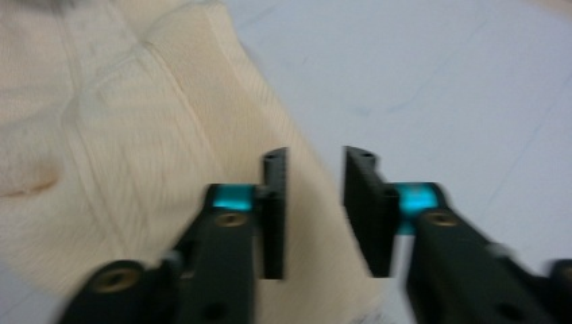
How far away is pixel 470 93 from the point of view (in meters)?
0.198

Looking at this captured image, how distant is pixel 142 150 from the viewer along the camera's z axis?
0.170 m

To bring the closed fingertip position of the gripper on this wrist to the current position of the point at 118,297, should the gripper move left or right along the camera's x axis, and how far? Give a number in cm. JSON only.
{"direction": "left", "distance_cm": 3.7}

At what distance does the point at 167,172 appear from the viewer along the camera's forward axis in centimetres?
16.4

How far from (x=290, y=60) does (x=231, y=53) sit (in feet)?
0.139

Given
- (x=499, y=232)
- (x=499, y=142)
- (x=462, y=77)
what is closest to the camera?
(x=499, y=232)

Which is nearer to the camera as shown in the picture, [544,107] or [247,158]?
[247,158]

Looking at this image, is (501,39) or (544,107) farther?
(501,39)

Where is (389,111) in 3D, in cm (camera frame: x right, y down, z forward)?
(6.8, -3.3, 19.1)

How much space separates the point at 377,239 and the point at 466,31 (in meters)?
0.224

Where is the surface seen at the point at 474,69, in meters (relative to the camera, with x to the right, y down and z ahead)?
(0.135, -0.066, 0.208)

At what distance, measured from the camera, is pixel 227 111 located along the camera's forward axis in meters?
0.183

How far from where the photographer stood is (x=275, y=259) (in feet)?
0.264

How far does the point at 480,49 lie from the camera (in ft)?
0.716

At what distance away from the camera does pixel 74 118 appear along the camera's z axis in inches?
7.03

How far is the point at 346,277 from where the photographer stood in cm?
12.9

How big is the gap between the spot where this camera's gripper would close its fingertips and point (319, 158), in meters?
0.061

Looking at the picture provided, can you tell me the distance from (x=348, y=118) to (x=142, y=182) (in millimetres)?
128

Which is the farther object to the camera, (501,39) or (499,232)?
(501,39)

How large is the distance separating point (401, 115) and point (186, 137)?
0.445 ft

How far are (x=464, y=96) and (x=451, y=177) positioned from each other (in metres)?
0.065

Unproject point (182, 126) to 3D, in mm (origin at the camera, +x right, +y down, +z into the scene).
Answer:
(-63, -22, 179)

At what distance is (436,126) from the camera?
18.6 centimetres

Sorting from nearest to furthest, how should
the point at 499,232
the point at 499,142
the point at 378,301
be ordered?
1. the point at 378,301
2. the point at 499,232
3. the point at 499,142

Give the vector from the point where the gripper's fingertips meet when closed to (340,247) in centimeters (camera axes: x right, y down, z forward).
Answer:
(1.7, 3.4, 2.6)

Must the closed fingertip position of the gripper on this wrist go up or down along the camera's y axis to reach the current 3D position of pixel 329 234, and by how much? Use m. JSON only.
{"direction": "down", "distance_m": 0.028}
